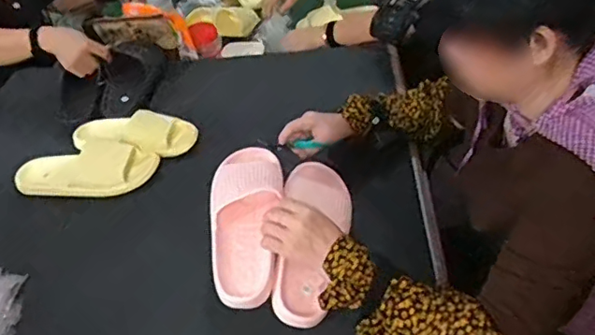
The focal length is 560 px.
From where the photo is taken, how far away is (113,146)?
3.565ft

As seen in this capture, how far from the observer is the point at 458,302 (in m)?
0.687

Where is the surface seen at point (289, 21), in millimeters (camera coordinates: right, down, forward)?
(-24, -441, 1679)

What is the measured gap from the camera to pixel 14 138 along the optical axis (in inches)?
42.05

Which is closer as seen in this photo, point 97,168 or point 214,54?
point 97,168

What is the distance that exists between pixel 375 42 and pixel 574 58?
0.711m

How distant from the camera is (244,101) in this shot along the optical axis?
1462mm

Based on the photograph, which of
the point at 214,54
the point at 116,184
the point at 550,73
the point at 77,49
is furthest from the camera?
the point at 214,54

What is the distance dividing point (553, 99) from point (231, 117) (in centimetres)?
92.3

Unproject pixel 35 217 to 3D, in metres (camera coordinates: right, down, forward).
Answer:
(-0.499, 0.095, 1.060)

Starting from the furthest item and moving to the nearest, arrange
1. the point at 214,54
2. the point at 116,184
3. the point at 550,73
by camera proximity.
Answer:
the point at 214,54
the point at 116,184
the point at 550,73

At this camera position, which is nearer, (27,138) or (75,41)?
(27,138)

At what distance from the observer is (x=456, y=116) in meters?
1.054

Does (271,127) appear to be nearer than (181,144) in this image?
No

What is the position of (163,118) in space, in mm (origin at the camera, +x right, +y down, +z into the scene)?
(-268, -98, 1110)

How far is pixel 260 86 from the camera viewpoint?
1.444 metres

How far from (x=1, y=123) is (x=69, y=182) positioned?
19.3 centimetres

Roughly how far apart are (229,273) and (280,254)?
0.252 ft

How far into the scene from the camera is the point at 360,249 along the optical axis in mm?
721

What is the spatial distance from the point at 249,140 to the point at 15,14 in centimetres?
80.8

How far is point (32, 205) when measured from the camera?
1.059 m

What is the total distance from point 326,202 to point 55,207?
0.557 meters

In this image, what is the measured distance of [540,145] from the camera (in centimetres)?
70.7
